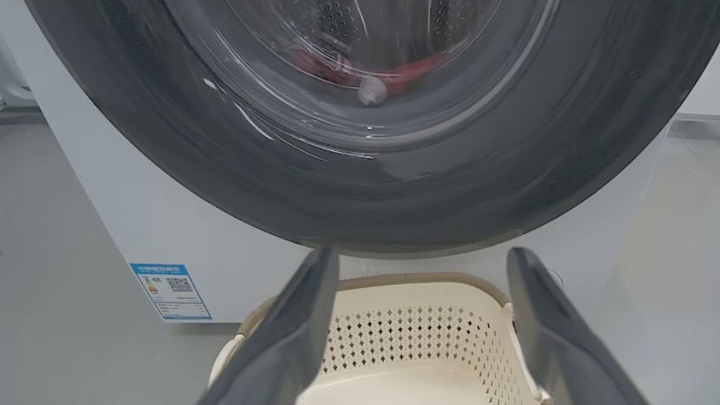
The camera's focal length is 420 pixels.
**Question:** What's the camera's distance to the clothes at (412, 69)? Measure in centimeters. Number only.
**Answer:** 42.8

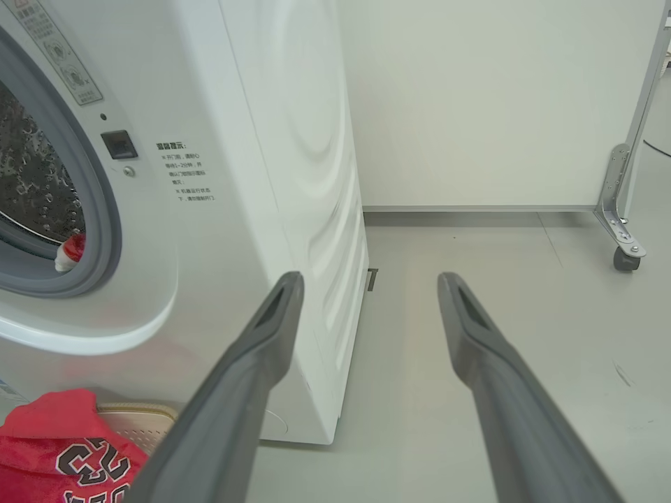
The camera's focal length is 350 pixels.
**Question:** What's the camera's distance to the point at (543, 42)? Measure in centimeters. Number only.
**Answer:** 65.7

